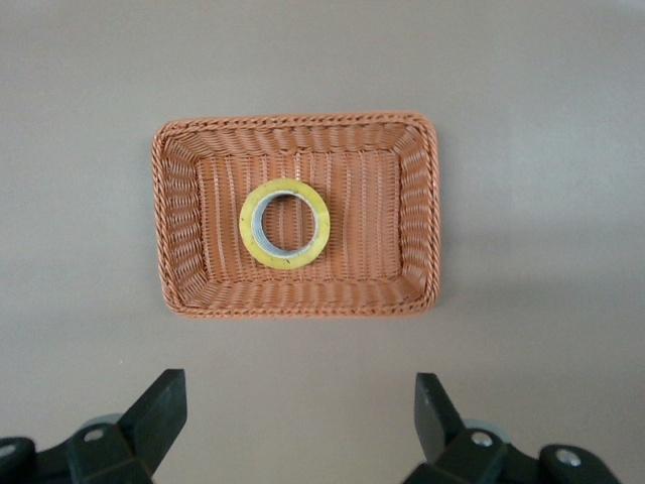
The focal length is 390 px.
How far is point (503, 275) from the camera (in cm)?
53.0
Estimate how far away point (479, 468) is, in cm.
9.3
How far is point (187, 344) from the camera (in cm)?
55.7
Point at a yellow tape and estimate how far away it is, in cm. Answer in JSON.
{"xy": [272, 256], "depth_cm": 48.4}
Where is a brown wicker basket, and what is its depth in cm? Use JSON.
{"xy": [370, 163], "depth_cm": 51.6}
